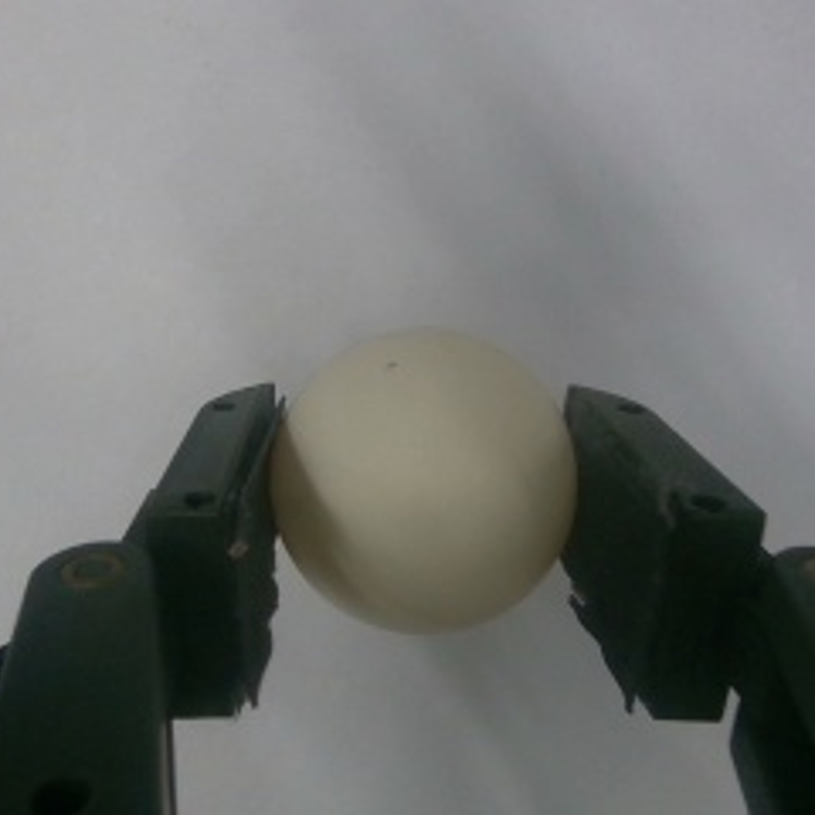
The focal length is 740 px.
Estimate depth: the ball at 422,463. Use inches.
Looks like 2.9 inches.

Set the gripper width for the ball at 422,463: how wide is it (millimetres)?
Roughly 33 millimetres.

